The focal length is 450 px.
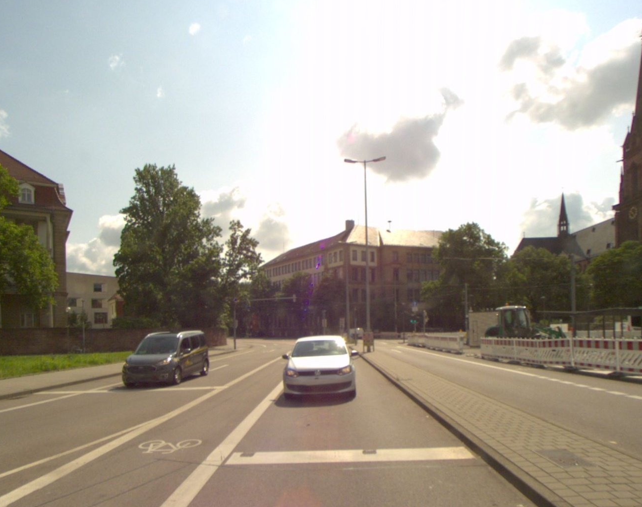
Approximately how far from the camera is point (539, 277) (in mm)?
80830

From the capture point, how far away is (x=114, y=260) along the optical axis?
74185mm

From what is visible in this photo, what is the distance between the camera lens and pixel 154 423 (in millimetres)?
8351

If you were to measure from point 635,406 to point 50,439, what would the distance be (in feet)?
36.8

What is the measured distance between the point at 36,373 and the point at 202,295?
31.7 metres

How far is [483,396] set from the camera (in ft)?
33.5

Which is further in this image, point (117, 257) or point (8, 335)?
point (117, 257)

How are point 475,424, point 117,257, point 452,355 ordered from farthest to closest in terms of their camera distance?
point 117,257 > point 452,355 > point 475,424

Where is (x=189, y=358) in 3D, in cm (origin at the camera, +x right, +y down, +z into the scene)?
(-474, 372, 1548)

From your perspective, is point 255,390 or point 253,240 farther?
point 253,240

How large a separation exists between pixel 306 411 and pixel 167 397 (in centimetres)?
539

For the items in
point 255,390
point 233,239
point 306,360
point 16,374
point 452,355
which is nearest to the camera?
point 306,360

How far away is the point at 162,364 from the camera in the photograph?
1379cm

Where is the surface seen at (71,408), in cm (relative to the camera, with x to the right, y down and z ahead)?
(-639, 389, 1074)

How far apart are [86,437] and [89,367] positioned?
16424 mm

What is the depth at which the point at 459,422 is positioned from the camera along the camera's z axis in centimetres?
690

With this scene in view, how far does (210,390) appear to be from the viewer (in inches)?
516

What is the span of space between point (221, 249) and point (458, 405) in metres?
47.6

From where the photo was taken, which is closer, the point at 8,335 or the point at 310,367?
the point at 310,367

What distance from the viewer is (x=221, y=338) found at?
181 ft

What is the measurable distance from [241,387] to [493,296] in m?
74.1

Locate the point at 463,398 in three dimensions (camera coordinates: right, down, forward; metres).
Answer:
(2.95, 3.03, 9.20)

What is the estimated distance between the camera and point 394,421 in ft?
25.2
